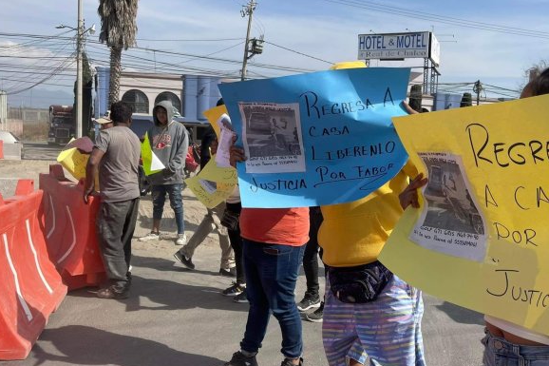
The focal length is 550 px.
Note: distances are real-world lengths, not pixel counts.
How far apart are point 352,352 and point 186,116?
4384 centimetres

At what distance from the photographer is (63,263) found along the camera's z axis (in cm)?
560

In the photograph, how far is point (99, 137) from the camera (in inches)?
215

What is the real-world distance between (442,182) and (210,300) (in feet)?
13.2

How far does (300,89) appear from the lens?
7.73 feet

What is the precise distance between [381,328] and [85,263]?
3880mm

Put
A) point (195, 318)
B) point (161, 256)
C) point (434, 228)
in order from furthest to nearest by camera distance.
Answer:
point (161, 256) → point (195, 318) → point (434, 228)

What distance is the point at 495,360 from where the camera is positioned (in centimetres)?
182

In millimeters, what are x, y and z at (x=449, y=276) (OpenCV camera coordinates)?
(592, 315, 1837)

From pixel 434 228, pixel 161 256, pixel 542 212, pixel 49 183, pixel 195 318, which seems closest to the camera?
pixel 542 212

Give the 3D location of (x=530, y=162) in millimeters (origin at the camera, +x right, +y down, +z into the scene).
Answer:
(756, -62, 1594)

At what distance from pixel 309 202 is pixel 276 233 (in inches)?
45.2

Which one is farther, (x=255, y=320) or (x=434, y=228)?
(x=255, y=320)

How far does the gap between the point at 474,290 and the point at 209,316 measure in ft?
12.1

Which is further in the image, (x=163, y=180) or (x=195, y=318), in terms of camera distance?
(x=163, y=180)

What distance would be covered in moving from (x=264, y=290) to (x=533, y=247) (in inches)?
87.7

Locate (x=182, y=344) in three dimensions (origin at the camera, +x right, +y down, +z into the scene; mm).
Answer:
(-726, 1283, 4413)

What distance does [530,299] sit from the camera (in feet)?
5.17

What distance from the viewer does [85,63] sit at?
54151mm

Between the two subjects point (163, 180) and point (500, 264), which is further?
point (163, 180)

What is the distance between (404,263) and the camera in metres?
2.02

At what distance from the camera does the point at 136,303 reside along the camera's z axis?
5351 mm

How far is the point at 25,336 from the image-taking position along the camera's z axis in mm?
3923
